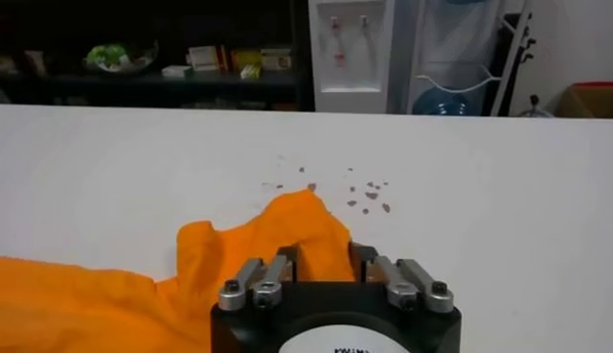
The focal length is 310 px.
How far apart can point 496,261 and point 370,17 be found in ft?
3.61

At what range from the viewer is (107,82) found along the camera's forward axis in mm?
1532

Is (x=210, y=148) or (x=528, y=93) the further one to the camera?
(x=528, y=93)

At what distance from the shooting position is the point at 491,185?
258 mm

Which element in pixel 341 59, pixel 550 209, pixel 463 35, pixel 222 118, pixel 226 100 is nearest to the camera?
pixel 550 209

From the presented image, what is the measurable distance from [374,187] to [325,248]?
0.226 ft

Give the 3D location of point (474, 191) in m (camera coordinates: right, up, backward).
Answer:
(0.134, -0.011, -0.253)

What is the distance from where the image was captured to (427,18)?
1388 millimetres

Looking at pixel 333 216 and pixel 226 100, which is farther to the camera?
pixel 226 100

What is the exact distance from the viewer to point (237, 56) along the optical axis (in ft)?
4.87

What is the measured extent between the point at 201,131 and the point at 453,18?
141.8 centimetres

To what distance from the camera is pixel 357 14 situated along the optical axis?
1.11 meters

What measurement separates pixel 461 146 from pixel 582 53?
1577 mm

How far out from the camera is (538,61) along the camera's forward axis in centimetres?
141.1

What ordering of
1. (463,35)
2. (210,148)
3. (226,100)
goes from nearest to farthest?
(210,148)
(463,35)
(226,100)

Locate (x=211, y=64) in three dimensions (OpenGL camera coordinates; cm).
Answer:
(-48.2, 55.0, -152.3)

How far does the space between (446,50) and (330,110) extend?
0.64m

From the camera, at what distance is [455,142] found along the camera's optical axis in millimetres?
307

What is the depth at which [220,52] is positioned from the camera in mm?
1531

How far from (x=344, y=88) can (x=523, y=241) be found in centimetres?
114.5

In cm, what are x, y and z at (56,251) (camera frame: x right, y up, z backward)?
(-19.5, -5.7, -23.9)

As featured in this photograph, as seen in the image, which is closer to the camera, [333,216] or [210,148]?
[333,216]

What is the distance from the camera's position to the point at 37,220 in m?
0.27
